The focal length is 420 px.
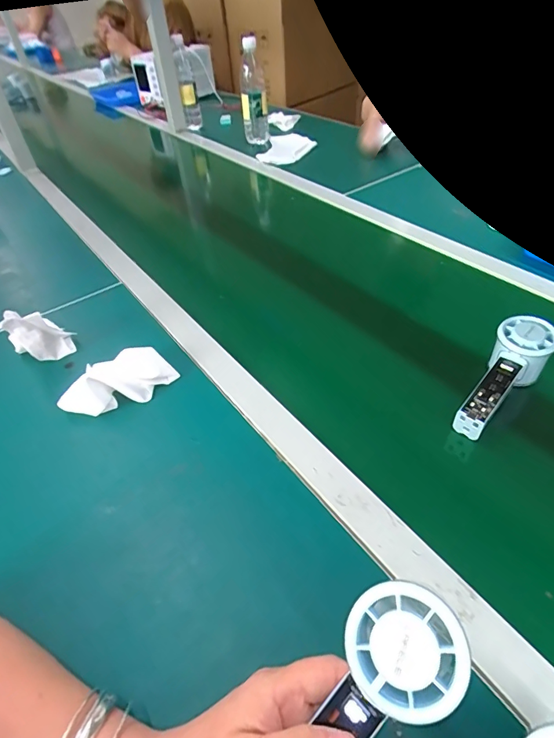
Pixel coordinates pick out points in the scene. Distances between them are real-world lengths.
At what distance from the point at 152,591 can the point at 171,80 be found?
1.398m

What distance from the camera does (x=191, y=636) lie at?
0.308 m

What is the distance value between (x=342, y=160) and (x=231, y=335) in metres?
0.998

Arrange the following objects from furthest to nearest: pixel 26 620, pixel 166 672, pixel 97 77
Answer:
pixel 97 77 > pixel 26 620 > pixel 166 672

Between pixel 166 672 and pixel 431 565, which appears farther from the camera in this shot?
pixel 431 565

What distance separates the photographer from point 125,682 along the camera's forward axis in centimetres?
28.8

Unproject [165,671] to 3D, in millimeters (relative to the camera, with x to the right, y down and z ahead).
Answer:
(-78, 211, 292)

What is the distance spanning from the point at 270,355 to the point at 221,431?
141.0cm

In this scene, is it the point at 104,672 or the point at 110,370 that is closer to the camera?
the point at 104,672

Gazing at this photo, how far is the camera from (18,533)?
0.378 meters

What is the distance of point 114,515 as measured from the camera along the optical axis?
383 millimetres

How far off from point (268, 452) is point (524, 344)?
288 millimetres

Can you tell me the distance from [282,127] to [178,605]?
4.225 ft

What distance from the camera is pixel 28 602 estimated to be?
0.330m

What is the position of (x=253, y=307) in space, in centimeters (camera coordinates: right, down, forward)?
(-10.4, -27.0, 184.4)

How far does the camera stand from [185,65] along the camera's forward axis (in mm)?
1245

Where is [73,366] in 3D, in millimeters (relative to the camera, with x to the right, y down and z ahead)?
(-259, -3, 533)

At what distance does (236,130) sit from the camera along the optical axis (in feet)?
4.430

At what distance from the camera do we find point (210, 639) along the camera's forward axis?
306mm

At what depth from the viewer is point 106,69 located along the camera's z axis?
86.13 inches

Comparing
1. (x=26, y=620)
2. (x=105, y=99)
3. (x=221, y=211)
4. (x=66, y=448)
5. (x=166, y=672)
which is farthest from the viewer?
(x=105, y=99)

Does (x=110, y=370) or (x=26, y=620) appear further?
(x=110, y=370)

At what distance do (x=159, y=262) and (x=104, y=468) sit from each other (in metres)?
1.432
